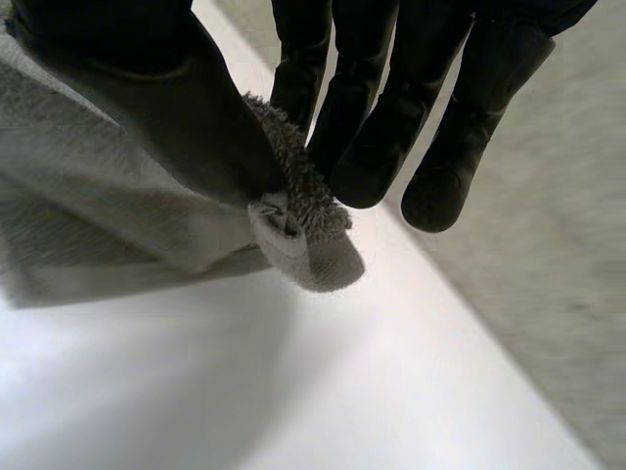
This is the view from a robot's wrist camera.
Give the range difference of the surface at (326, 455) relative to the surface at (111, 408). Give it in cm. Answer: 5.4
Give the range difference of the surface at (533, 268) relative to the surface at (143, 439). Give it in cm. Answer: 26.2
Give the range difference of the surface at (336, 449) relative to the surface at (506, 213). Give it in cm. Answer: -21.2
